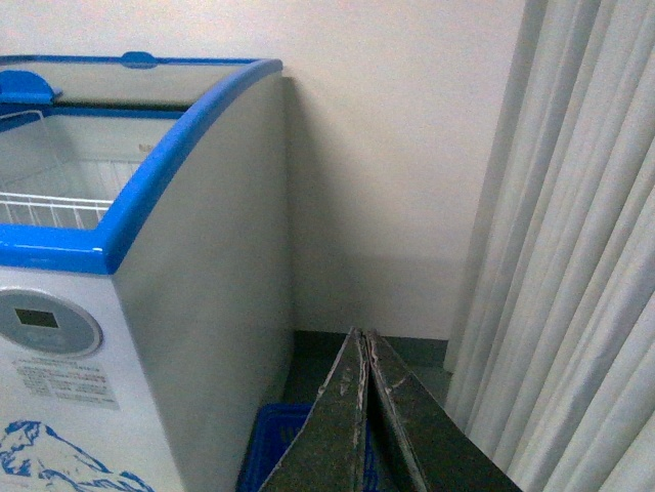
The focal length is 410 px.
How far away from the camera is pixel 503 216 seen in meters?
0.66

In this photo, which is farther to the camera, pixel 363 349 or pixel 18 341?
pixel 18 341

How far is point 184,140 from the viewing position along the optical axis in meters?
0.40

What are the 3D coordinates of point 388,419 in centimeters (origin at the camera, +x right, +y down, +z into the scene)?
(1.1, 3.0, 7.2)

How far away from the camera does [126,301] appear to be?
0.34 metres

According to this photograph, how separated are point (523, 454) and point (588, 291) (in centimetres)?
25.6

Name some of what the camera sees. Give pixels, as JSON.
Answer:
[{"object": "blue plastic crate", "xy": [268, 457]}, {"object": "fridge", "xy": [205, 306]}]

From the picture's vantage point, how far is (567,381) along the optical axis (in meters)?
0.47

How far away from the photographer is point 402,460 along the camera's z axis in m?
0.07

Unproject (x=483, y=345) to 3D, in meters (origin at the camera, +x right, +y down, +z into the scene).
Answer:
(0.285, 0.174, 0.745)

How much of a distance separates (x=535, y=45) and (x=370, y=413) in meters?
0.73

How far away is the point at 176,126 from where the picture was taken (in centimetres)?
41.2

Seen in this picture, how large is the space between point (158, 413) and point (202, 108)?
12.65 inches

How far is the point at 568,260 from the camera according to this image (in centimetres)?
47.0

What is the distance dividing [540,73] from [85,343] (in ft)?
2.04

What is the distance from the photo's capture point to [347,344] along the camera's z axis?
0.286ft

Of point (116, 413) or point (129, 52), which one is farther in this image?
point (129, 52)

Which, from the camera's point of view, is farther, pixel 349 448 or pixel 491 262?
pixel 491 262
